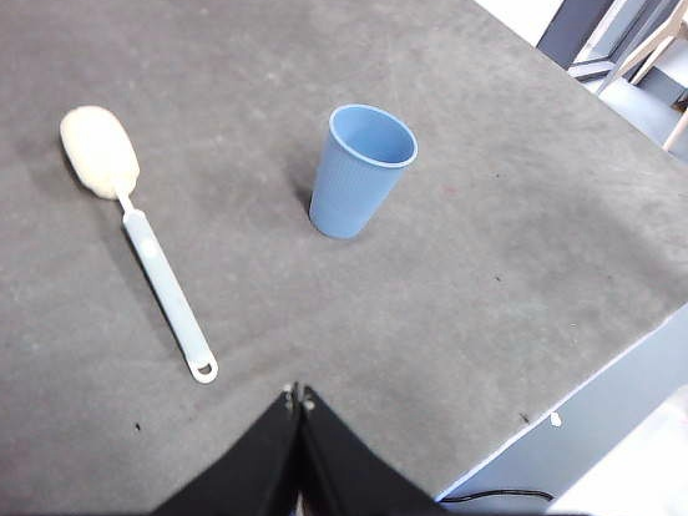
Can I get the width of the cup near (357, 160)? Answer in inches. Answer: 2.8 in.
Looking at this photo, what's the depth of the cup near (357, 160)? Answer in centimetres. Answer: 47.8 cm.
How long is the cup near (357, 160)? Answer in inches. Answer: 4.8 in.
